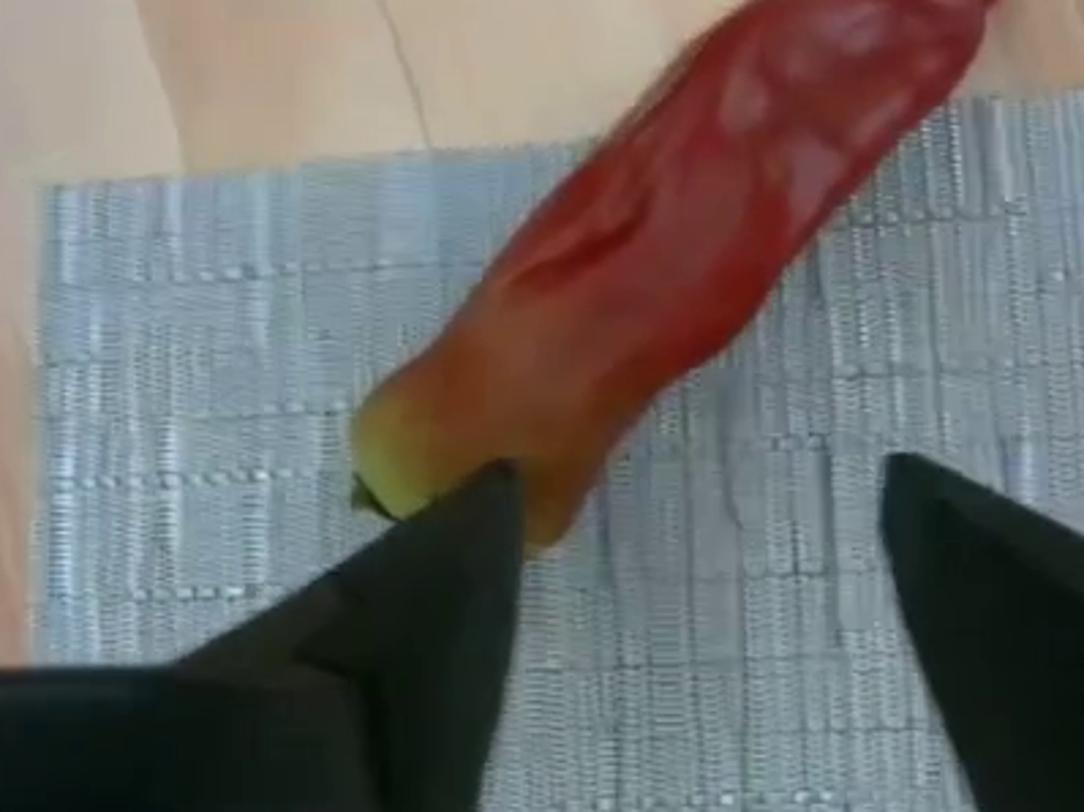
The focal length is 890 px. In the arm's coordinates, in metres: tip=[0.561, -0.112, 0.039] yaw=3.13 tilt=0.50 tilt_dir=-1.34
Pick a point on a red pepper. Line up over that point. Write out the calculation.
Red pepper: at (693, 200)
Going straight down, the gripper lands at: (711, 490)
Offset right in the picture: about 0.000 m
Offset up in the picture: about 0.038 m
Picture right, in the arm's axes = (cos(yaw), sin(yaw)) = (cos(3.13), sin(3.13)) = (-1.000, 0.012)
Picture up, in the arm's axes = (-sin(yaw), cos(yaw)) = (-0.012, -1.000)
Move = offset right * picture right + offset up * picture up = 0.000 * (-1.000, 0.012) + 0.038 * (-0.012, -1.000) = (0.000, -0.038) m
New position = tip + move = (0.561, -0.112) + (0.000, -0.038) = (0.561, -0.150) m
Distance to move = sqrt(0.000^2 + (-0.038)^2) = 0.038 m
Already lined up (within 0.02 m)? 0.038 >= 0.02, so no
